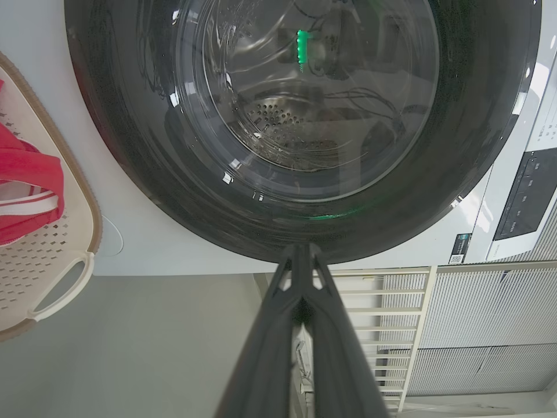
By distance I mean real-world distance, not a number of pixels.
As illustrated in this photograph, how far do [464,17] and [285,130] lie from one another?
22.9cm

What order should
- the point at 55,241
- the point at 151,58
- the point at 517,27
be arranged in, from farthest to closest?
the point at 55,241 > the point at 151,58 > the point at 517,27

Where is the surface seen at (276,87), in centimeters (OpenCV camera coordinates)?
(-0.2, -15.3, 35.5)

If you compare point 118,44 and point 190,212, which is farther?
point 190,212

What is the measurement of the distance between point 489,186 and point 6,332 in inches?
23.01

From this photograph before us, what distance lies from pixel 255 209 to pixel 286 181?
0.195 feet

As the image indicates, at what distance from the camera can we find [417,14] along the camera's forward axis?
26.8 centimetres

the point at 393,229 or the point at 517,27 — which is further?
the point at 393,229

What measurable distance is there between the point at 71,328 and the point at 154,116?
17.29 inches

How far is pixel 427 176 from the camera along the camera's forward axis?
0.333 meters

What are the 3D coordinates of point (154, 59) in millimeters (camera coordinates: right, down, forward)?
(-128, -155, 301)

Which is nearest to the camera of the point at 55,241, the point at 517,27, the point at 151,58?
the point at 517,27

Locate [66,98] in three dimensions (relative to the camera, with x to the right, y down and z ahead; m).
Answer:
(-0.255, -0.133, 0.357)

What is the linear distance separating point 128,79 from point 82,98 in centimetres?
9.4

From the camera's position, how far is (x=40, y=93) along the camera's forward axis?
1.168 feet

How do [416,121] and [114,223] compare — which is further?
[114,223]

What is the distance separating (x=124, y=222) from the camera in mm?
459

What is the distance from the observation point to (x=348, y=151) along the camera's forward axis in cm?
37.2

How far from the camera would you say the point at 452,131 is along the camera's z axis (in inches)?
11.87

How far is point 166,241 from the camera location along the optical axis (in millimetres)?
473

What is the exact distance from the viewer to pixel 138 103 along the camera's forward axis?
1.042 ft

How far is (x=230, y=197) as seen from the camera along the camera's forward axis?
0.384 m

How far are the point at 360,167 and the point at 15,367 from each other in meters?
0.575
